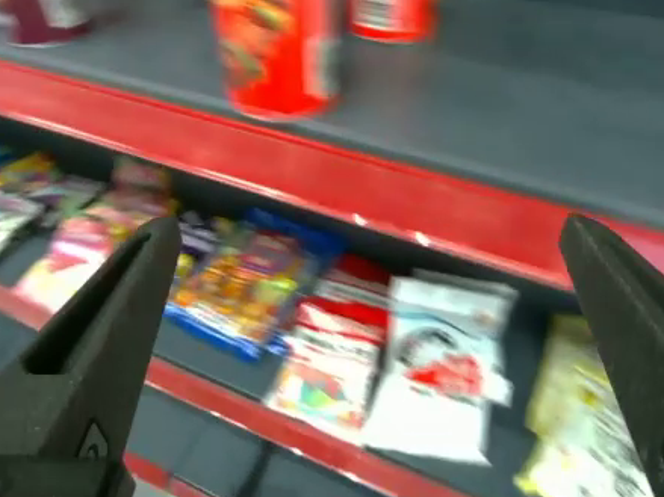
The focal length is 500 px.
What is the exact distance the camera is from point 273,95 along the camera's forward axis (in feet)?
0.954

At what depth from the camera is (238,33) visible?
27.1cm

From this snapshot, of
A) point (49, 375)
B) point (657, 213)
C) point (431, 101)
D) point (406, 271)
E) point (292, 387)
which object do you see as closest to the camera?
point (49, 375)

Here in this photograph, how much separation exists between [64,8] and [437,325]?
509 mm

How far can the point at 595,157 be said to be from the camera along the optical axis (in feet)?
0.925

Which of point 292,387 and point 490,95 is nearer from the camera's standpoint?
point 490,95

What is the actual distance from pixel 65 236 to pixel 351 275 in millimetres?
457

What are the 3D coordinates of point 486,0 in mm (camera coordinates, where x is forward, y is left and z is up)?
(462, -143, 230)

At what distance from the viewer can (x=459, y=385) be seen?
590mm

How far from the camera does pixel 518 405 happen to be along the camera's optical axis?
2.000 feet

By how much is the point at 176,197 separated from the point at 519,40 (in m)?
0.663

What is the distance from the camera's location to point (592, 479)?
1.739 feet

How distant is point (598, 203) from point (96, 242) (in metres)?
0.720

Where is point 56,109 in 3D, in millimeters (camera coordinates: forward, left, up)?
(363, 200, 101)

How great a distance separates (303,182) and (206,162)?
70 mm

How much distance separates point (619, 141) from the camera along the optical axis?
0.967ft

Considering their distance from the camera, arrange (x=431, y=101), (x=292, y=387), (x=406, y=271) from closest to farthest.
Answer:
(x=431, y=101), (x=292, y=387), (x=406, y=271)

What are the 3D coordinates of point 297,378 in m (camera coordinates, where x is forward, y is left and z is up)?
(0.620, 0.042, -0.163)

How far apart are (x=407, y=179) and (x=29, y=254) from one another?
75.2cm

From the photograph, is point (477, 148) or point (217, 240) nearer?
point (477, 148)

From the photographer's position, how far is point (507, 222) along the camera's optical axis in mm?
264

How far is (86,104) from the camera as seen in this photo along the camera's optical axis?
35.0 cm

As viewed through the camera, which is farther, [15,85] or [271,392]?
[271,392]
